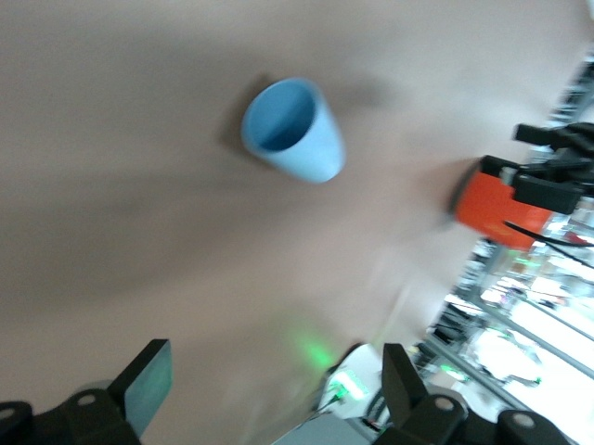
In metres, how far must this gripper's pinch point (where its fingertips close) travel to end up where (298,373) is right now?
0.63

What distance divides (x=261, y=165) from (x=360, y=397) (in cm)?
69.6

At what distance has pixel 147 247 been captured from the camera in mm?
346

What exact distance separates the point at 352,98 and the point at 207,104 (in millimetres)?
202

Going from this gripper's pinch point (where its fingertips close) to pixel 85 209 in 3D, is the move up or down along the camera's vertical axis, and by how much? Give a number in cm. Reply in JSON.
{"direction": "up", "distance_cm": 7.6}

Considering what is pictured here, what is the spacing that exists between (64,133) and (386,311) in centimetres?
85.1

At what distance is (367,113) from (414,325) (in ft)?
3.09

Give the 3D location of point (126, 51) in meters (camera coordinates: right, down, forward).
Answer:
(-0.124, -0.126, 0.255)

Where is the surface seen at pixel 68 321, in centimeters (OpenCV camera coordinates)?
(-21.1, 8.7, 32.5)

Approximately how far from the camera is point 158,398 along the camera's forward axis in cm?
13.7

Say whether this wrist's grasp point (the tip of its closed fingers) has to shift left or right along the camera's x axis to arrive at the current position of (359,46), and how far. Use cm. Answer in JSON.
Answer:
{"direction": "right", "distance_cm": 7.9}

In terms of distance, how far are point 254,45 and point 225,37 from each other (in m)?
0.03

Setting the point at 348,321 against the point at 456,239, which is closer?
the point at 348,321

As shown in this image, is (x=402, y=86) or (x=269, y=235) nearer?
(x=269, y=235)

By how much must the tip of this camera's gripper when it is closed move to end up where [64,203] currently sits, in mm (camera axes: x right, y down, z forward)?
(-171, -80, 111)

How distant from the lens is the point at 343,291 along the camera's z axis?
702 mm

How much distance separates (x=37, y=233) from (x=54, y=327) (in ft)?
0.33

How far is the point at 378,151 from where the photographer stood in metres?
0.55

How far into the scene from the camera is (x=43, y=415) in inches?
4.11

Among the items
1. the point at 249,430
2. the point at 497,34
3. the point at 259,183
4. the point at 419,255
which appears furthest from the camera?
the point at 419,255

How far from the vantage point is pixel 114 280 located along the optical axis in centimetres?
33.9

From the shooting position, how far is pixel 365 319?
862 mm

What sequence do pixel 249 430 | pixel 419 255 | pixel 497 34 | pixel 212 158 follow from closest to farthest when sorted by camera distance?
pixel 212 158 → pixel 497 34 → pixel 249 430 → pixel 419 255

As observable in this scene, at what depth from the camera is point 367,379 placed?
928 mm

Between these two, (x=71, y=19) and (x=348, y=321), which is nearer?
(x=71, y=19)

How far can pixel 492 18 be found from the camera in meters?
0.59

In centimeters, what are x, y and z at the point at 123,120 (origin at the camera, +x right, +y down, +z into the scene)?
(-13.6, -8.2, 27.6)
